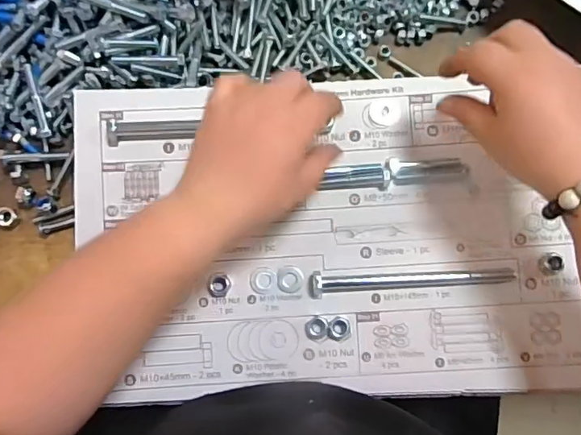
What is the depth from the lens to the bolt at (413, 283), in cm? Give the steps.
Edges: (310, 286), (515, 279)
Real size across the line of sight ≈ 15.4 cm
Size in the image = √((515 − 310)² + (286 − 279)²) = 205 px
Focal length ≈ 510 px
Depth = focal length × real size ÷ size in the image = 510 × 15.4 ÷ 205 = 38.3 cm
